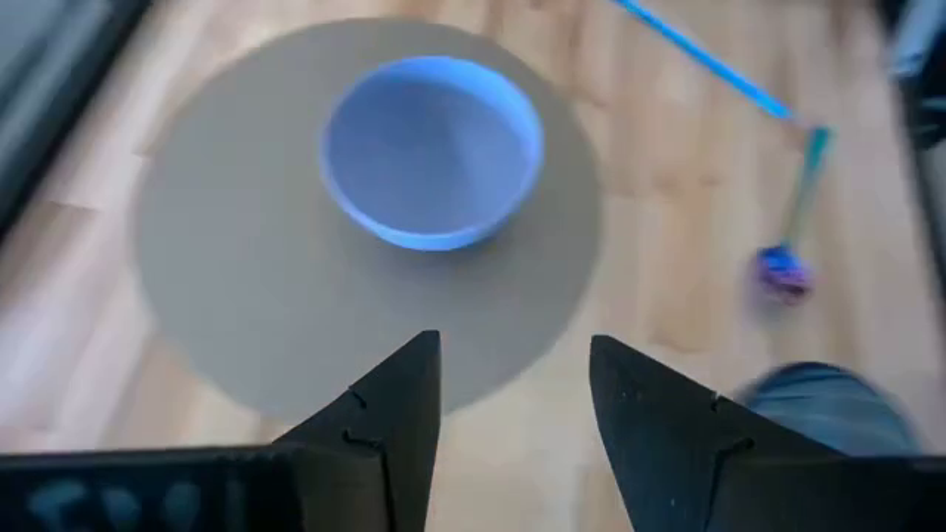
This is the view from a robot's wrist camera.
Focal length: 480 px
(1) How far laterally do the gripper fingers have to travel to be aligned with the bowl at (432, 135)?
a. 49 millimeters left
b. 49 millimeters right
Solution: a.
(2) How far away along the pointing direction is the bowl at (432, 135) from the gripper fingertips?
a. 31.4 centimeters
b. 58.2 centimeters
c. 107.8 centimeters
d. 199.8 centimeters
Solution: a.
